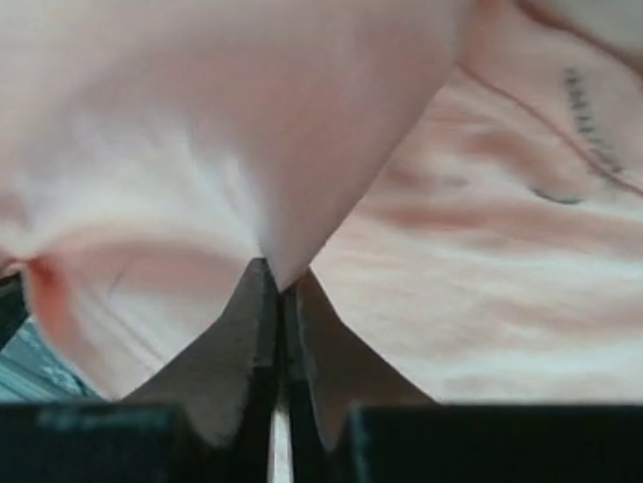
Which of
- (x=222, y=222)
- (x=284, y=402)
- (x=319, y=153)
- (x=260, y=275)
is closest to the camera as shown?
(x=284, y=402)

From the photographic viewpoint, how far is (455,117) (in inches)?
6.33

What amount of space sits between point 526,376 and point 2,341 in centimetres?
16.5

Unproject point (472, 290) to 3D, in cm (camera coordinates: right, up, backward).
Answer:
(4.2, -1.3, -20.4)

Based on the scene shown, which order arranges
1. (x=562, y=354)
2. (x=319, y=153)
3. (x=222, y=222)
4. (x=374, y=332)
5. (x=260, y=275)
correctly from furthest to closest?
(x=374, y=332) → (x=562, y=354) → (x=222, y=222) → (x=319, y=153) → (x=260, y=275)

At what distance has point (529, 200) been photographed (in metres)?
0.166

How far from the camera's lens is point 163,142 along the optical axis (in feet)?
0.588

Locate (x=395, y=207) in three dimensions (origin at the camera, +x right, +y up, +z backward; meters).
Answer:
(0.020, 0.010, -0.196)

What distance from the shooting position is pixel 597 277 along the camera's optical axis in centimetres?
17.1

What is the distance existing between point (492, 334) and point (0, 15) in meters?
0.173

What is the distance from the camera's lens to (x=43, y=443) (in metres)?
0.033

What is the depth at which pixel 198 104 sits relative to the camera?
17.1 centimetres

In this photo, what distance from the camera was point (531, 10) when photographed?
0.439ft

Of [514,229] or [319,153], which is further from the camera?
[514,229]

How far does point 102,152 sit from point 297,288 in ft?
0.318

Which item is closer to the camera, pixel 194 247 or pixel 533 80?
pixel 533 80

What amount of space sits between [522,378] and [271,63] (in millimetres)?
125

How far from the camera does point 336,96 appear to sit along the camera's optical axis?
0.498 ft

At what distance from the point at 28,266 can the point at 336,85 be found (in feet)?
0.429

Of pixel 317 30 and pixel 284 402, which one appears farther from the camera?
pixel 317 30

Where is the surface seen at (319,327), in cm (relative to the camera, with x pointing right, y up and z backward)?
(0.0, -1.2, -10.5)

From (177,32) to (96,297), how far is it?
0.295 ft

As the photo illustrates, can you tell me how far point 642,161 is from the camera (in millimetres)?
139
